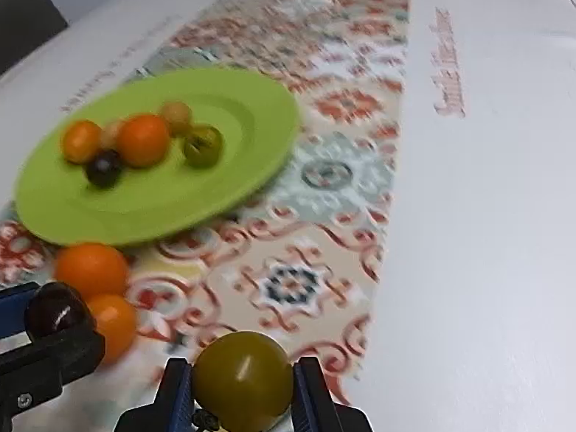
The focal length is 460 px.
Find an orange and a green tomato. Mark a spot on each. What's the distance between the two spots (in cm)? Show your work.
Orange: pixel (89, 267), depth ≈ 21.6 cm
Green tomato: pixel (241, 377), depth ≈ 10.7 cm
Difference in the image plane ≈ 7.8 cm
Depth difference = 21.6 − 10.7 = 10.9 cm
Straight-line distance = √(difference in the image plane² + depth difference²) = √(7.8² + 10.9²) = 13.4 cm
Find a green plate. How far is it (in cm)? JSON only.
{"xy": [159, 201], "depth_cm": 28.9}
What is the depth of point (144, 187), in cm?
30.4
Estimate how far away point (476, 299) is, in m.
0.20
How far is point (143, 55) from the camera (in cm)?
50.6
